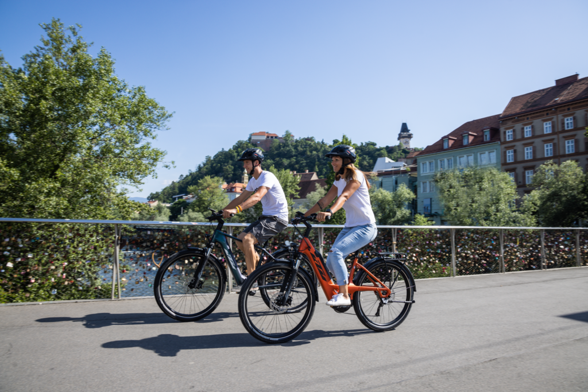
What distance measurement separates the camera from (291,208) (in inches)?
2943

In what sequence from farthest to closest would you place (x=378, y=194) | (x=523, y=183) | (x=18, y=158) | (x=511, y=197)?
(x=378, y=194) > (x=523, y=183) > (x=511, y=197) > (x=18, y=158)

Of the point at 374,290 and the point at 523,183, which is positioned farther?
the point at 523,183

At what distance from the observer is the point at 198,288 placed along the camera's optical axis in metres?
4.63

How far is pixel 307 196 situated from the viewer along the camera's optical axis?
75.2 meters

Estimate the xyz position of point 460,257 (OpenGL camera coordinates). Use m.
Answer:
(3.86, -1.43, -9.48)

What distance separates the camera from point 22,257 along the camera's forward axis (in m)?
5.61

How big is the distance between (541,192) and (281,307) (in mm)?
37877

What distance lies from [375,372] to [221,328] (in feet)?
6.24

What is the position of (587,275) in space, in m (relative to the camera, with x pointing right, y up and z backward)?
(7.02, -1.89, -9.80)

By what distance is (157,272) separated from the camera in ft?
14.6

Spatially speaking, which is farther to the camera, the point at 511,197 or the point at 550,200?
the point at 511,197

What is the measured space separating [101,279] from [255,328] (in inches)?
131

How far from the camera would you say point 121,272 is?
6031 millimetres

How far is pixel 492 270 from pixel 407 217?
52472 mm

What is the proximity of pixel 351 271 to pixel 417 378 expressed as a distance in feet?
4.98

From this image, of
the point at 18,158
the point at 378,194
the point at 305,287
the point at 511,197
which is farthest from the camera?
the point at 378,194

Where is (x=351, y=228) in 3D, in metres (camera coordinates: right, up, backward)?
(0.62, -0.35, -4.43)

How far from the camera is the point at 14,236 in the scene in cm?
559

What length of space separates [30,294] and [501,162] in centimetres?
5850

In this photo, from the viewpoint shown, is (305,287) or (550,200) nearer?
(305,287)

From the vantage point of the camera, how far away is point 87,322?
177 inches

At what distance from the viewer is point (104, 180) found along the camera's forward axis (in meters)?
18.3
